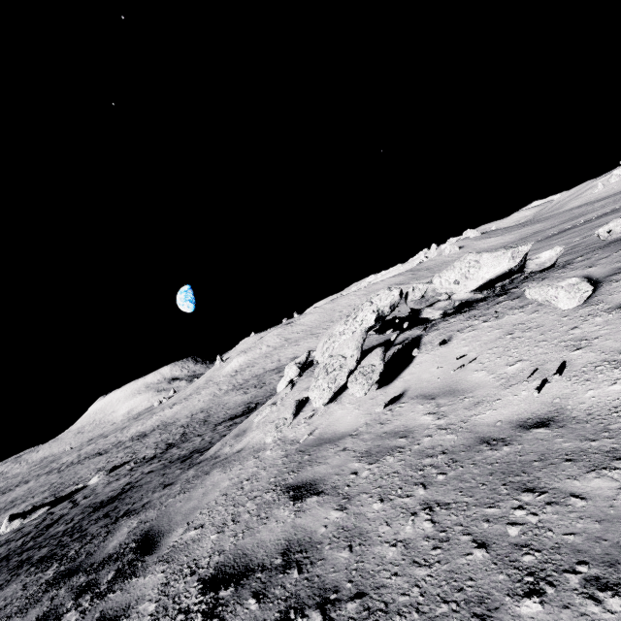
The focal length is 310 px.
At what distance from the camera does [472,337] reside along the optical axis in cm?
485

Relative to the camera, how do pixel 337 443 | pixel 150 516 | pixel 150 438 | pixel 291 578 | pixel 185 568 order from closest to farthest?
1. pixel 291 578
2. pixel 185 568
3. pixel 337 443
4. pixel 150 516
5. pixel 150 438

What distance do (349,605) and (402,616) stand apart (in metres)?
0.32

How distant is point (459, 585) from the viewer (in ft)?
5.03

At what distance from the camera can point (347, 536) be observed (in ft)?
7.38

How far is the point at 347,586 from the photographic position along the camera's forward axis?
1823 mm

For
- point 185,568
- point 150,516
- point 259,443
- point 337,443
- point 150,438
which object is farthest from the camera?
point 150,438

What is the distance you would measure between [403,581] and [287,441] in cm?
367

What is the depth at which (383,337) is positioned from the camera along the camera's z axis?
35.5 metres

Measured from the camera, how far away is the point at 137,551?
3.94m

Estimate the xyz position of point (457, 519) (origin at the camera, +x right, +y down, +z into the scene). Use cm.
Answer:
(92, 131, 194)

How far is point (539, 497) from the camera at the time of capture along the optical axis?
1831mm

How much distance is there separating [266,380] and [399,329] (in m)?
40.4

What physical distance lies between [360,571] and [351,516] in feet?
1.84

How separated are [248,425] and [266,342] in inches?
2789

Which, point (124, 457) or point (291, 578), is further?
point (124, 457)

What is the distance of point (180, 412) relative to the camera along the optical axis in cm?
5906

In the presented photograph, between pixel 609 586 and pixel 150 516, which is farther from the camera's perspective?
pixel 150 516

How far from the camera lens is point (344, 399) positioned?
5.51 meters

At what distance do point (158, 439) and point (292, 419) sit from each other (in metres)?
42.4

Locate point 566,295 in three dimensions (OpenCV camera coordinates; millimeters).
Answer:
(2818, -166, 3422)

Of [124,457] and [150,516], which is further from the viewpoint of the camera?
[124,457]

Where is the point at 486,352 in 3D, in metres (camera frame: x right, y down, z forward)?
(2.34, 0.56, 4.13)
